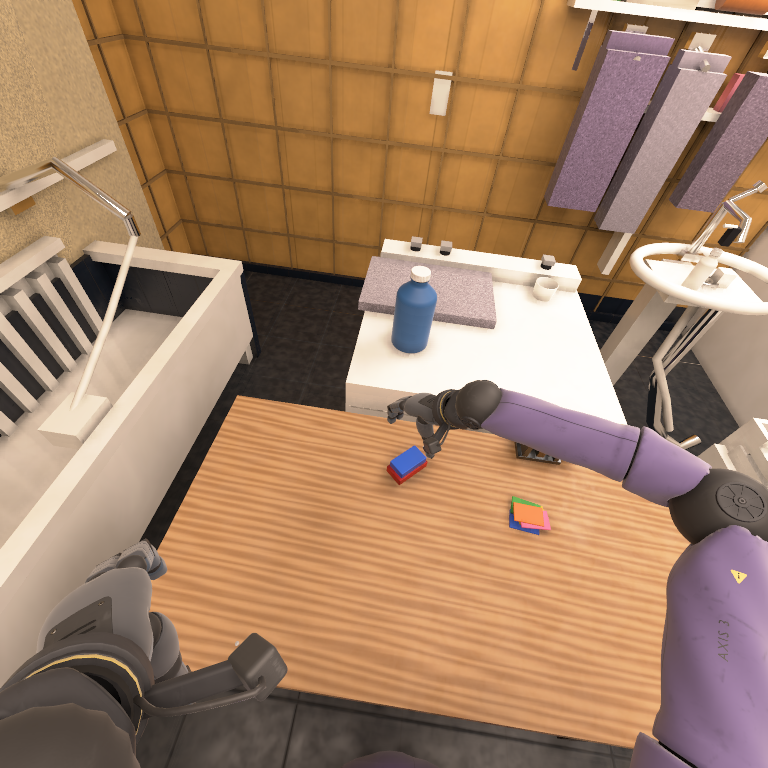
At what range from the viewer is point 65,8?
1475 millimetres

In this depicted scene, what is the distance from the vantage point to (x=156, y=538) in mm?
1456

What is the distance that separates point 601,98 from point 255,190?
72.08 inches

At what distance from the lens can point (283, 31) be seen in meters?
1.755

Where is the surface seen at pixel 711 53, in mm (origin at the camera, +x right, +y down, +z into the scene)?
(1300, -1311, 1514)

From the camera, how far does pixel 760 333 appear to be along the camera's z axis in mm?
2038

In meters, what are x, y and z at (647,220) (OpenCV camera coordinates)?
(1.479, -0.918, 2.141)

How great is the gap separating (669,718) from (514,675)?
32.6 centimetres

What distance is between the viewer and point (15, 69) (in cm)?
133.3

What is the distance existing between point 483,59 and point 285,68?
0.941 metres

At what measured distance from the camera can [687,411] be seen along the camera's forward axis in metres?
2.125

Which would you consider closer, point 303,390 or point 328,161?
point 303,390

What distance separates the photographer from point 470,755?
112.2 cm

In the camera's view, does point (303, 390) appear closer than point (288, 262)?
Yes

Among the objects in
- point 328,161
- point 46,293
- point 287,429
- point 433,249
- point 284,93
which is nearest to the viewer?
point 287,429

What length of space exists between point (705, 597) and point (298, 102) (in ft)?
7.878

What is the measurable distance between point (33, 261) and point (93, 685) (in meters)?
1.831

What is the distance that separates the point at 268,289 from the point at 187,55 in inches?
47.80

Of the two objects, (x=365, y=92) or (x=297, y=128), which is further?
(x=297, y=128)

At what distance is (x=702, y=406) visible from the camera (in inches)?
85.07

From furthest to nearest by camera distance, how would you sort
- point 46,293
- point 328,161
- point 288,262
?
point 288,262, point 328,161, point 46,293

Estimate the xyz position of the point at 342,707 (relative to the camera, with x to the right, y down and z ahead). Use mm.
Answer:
(-127, 993, 1171)

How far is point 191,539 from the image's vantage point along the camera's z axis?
704mm
